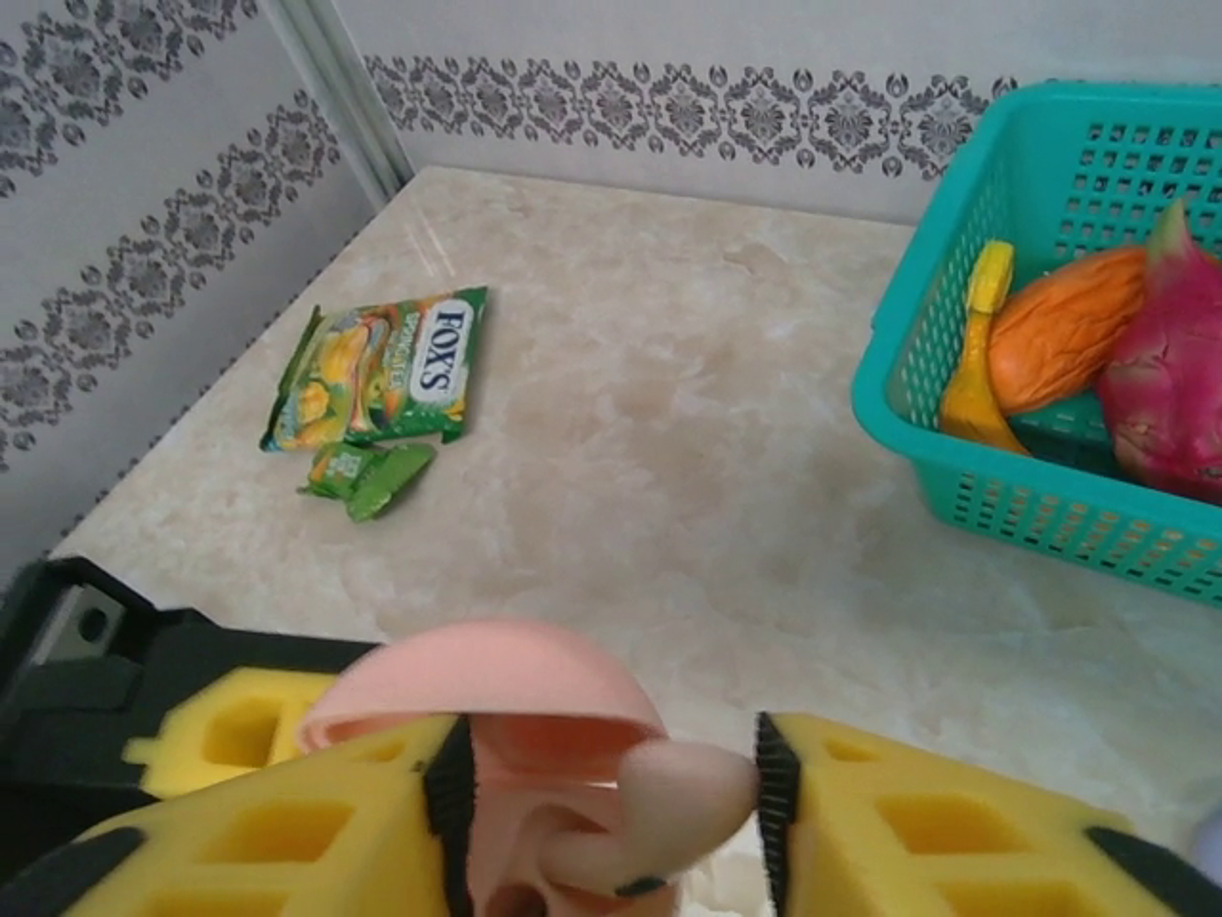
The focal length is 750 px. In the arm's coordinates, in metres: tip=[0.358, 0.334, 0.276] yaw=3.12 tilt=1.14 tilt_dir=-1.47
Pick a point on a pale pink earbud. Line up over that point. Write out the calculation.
Pale pink earbud: pixel (678, 812)
Spot straight below the gripper: (616, 750)
Gap right in the picture ≈ 0.008 m
Gap up in the picture ≈ -0.009 m
Picture right, in the arm's axes = (cos(yaw), sin(yaw)) = (cos(3.12), sin(3.12)) = (-1.000, 0.022)
Picture up, in the arm's axes = (-sin(yaw), cos(yaw)) = (-0.022, -1.000)
Move = gap right · picture right + gap up · picture up = 0.008 · (-1.000, 0.022) + (-0.009) · (-0.022, -1.000) = (-0.008, 0.009) m
Target = tip + move = (0.358, 0.334) + (-0.008, 0.009) = (0.350, 0.343) m
Length of the move = √((-0.008)² + 0.009²) = 0.012 m
Lined up before the move (within 0.02 m)? 0.012 < 0.02, so yes
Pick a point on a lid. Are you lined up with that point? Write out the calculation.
Lid: pixel (487, 688)
Spot straight below the gripper: (616, 750)
Gap right in the picture ≈ -0.012 m
Gap up in the picture ≈ 0.004 m
Picture right, in the arm's axes = (cos(yaw), sin(yaw)) = (cos(3.12), sin(3.12)) = (-1.000, 0.022)
Picture up, in the arm's axes = (-sin(yaw), cos(yaw)) = (-0.022, -1.000)
Move = gap right · picture right + gap up · picture up = -0.012 · (-1.000, 0.022) + 0.004 · (-0.022, -1.000) = (0.012, -0.004) m
Target = tip + move = (0.358, 0.334) + (0.012, -0.004) = (0.370, 0.330) m
Length of the move = √(0.012² + (-0.004)²) = 0.013 m
Lined up (within 0.02 m)? 0.013 < 0.02, so yes
